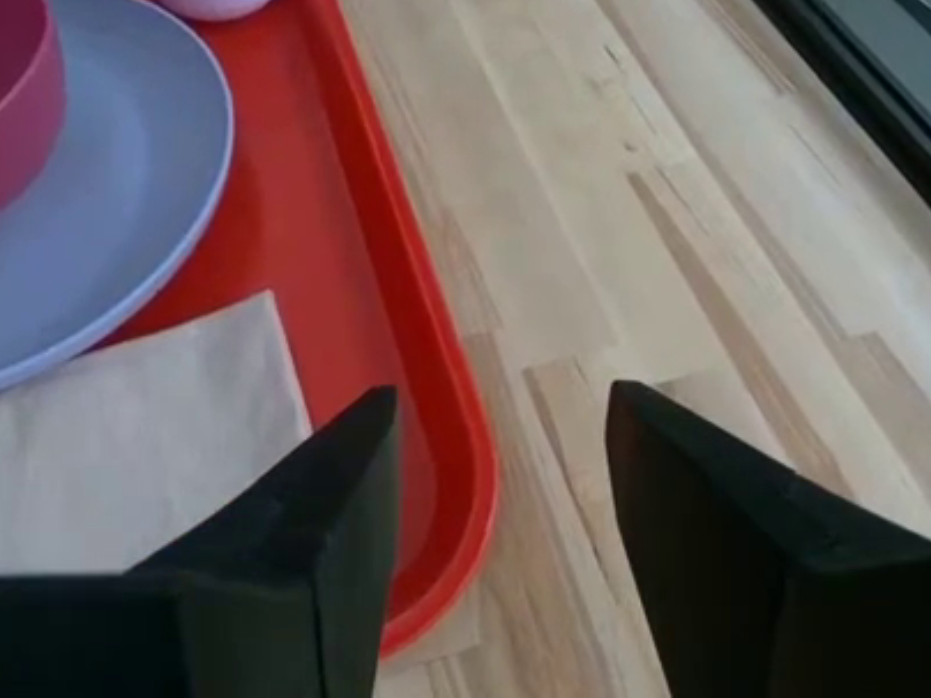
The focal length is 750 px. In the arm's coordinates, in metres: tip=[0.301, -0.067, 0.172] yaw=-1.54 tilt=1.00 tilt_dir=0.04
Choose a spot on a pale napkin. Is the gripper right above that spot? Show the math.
Pale napkin: pixel (56, 478)
Where the gripper would land: (468, 656)
Offset right in the image ≈ -0.152 m
Offset up in the image ≈ 0.058 m
Image right, in the arm's axes = (cos(yaw), sin(yaw)) = (cos(-1.54), sin(-1.54)) = (0.031, -1.000)
Image up, in the arm's axes = (-sin(yaw), cos(yaw)) = (1.000, 0.031)
Move = offset right × image right + offset up × image up = -0.152 × (0.031, -1.000) + 0.058 × (1.000, 0.031) = (0.053, 0.154) m
Target = tip + move = (0.301, -0.067) + (0.053, 0.154) = (0.354, 0.087) m
Length of the move = √(0.053² + 0.154²) = 0.163 m
Lined up (within 0.02 m)? 0.163 ≥ 0.02, so no
